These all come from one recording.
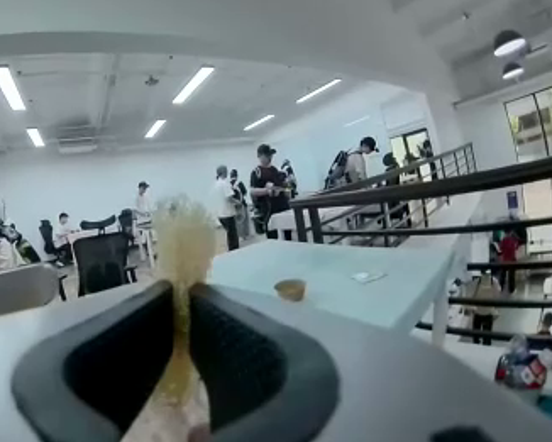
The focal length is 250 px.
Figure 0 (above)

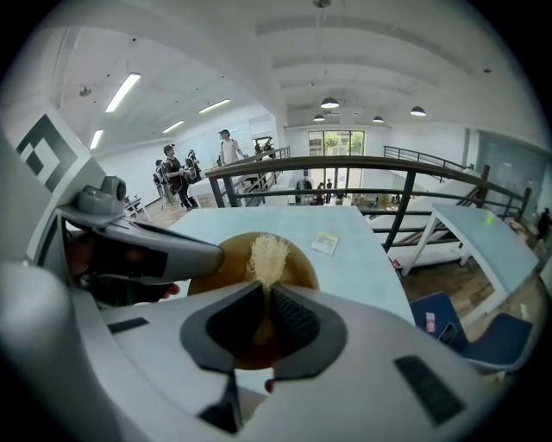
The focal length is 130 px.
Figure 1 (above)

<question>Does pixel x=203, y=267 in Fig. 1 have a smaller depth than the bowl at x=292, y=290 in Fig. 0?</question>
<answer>Yep</answer>
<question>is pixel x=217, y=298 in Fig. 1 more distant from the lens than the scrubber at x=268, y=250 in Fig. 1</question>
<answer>Nope</answer>
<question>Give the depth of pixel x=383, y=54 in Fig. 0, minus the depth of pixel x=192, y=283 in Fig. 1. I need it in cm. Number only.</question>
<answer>281.0</answer>
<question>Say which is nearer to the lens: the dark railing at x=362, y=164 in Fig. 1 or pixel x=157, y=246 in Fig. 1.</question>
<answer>pixel x=157, y=246 in Fig. 1</answer>
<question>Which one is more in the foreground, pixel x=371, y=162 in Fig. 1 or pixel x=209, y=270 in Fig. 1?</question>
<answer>pixel x=209, y=270 in Fig. 1</answer>
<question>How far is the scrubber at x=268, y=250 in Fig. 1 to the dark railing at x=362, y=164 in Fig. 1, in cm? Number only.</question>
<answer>89.1</answer>
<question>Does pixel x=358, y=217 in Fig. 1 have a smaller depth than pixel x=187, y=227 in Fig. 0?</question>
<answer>Nope</answer>
